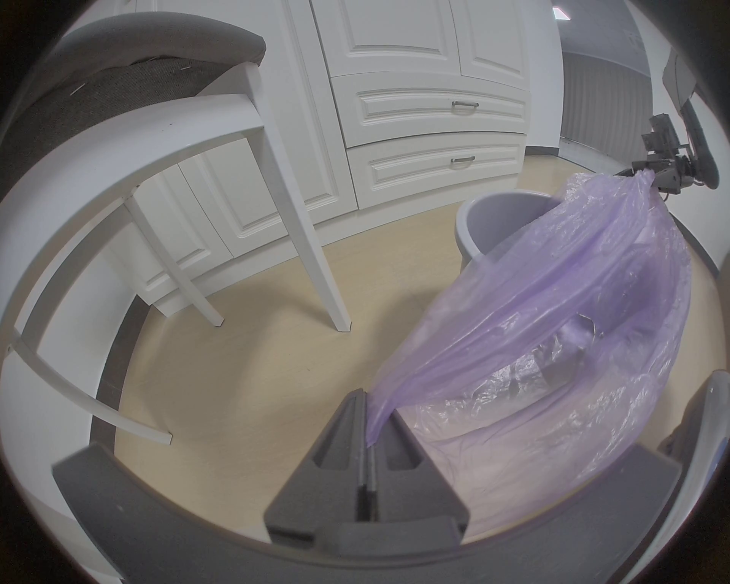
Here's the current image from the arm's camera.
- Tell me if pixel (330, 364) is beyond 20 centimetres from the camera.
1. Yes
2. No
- 1.
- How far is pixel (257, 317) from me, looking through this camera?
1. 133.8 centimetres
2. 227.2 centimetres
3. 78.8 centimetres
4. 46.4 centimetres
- 4.
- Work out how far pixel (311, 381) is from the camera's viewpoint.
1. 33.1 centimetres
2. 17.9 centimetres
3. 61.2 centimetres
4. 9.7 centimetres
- 1.
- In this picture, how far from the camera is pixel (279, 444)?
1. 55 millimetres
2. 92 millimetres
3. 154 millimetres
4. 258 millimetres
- 4.
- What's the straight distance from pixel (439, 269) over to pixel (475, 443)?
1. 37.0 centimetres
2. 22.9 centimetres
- 1.
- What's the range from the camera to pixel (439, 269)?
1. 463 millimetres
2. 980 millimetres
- 1.
